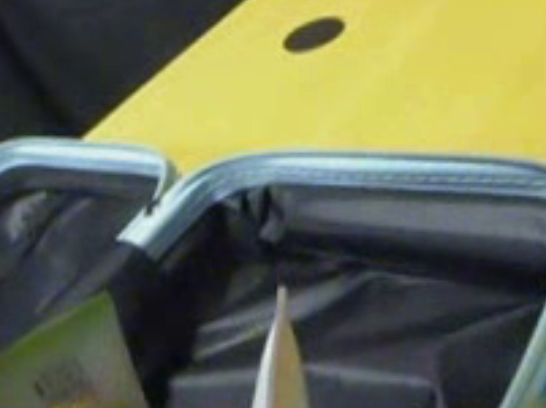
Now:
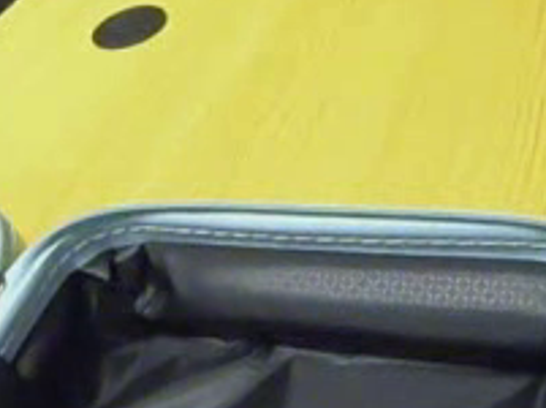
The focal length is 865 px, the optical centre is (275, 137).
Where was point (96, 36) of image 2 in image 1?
[286, 43]
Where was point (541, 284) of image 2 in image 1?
[540, 215]
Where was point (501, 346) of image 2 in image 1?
[507, 265]
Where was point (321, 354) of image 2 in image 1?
[393, 275]
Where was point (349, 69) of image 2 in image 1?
[479, 66]
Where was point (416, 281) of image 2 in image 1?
[445, 212]
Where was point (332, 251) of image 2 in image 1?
[387, 188]
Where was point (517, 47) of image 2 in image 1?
out of view
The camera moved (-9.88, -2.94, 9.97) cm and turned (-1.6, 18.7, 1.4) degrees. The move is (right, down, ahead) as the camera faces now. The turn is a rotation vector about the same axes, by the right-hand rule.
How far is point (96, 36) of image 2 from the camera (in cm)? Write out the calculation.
In image 1: (286, 43)
Lens distortion: too large to triangulate
Depth: about 57.5 cm
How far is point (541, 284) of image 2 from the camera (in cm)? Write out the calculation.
In image 1: (540, 215)
Lens distortion: too large to triangulate
Depth: about 27.6 cm
